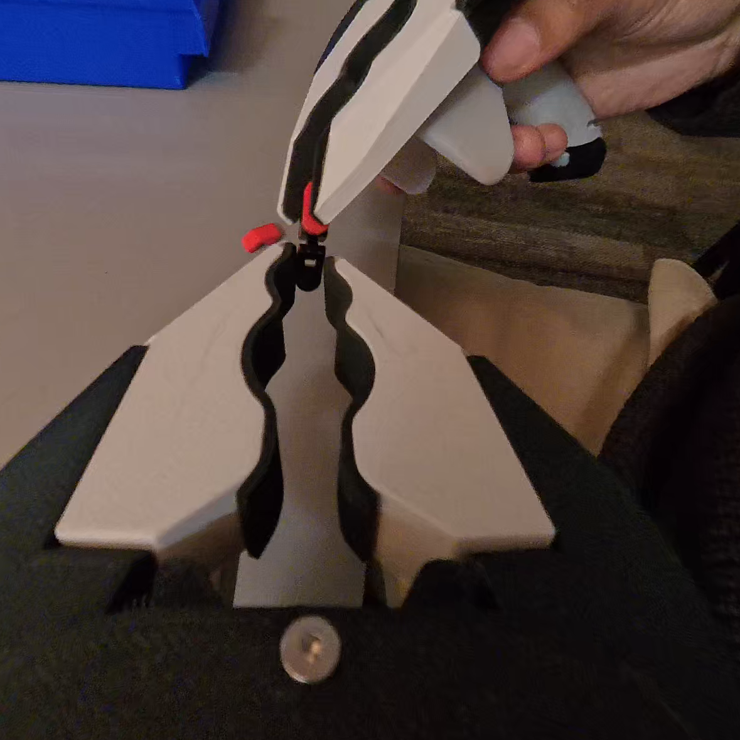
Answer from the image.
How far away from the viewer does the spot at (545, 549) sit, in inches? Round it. About 3in
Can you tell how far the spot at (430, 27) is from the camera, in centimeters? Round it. About 13cm
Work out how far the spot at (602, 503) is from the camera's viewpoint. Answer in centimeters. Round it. About 8cm
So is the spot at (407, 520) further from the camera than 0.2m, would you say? No
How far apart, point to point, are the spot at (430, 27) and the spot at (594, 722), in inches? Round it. About 6in
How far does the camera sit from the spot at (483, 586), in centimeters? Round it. About 7cm
